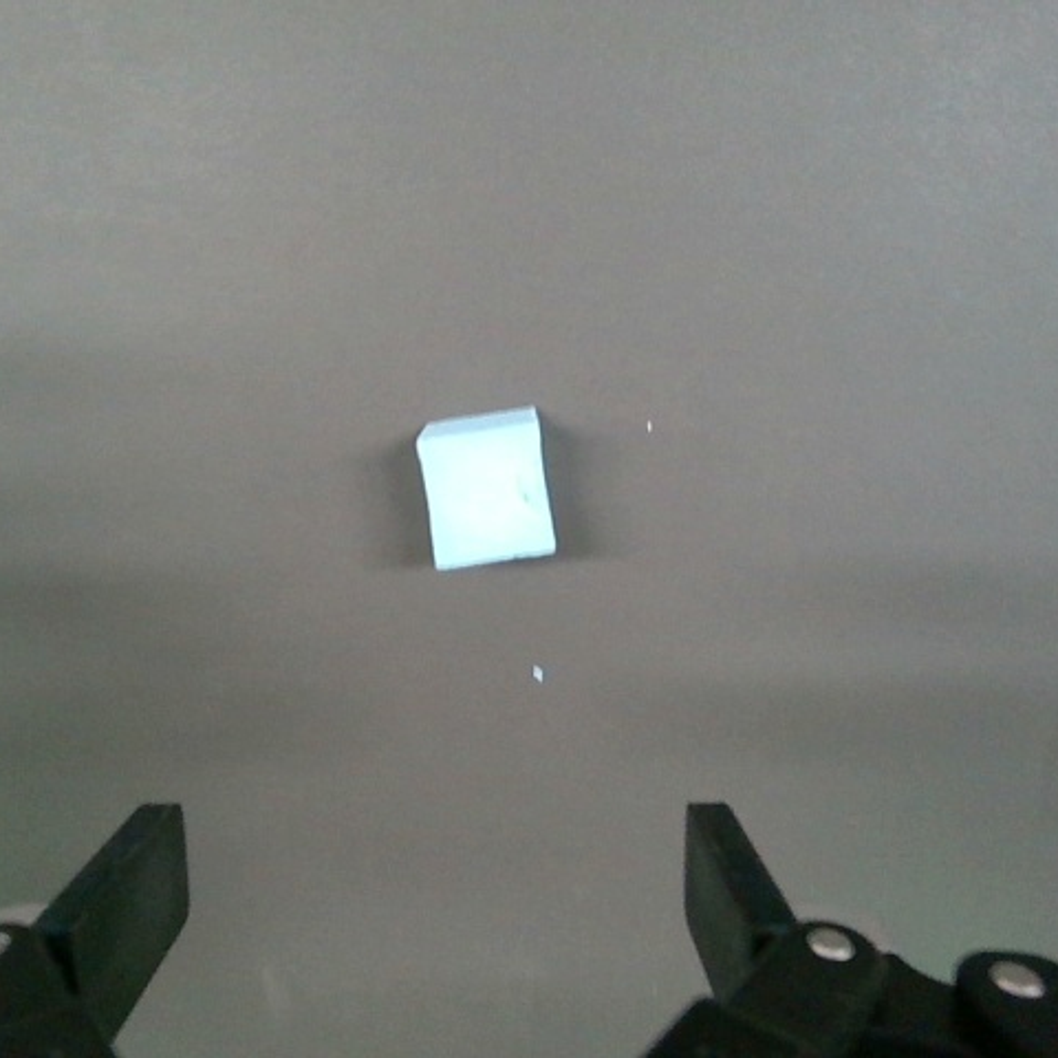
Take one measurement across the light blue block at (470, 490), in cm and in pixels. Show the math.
Real size ≈ 5.7 cm
Edges: (428, 496), (546, 480)
Size in pixels = sqrt((546 - 428)^2 + (496 - 480)^2) = 119 px
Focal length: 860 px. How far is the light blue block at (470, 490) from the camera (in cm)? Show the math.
Depth = focal length * real size / size in pixels = 860 * 5.7 / 119 = 41.2 cm
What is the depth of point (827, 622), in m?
0.462
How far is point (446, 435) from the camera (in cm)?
42.6
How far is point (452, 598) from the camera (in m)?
0.462
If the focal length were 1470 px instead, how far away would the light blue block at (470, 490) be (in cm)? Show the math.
Depth = focal length * real size / size in pixels = 1470 * 5.7 / 119 = 70.4 cm
